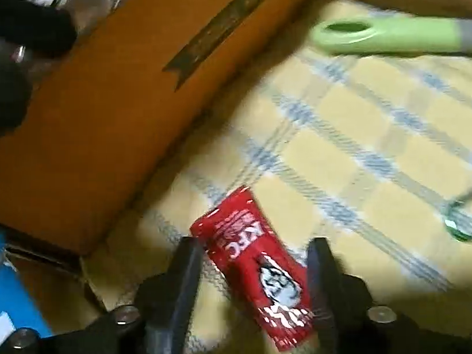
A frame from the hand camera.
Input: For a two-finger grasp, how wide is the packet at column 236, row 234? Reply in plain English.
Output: Close to 2.9 cm.
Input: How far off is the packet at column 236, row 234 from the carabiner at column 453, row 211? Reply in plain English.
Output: The distance is about 9.9 cm.
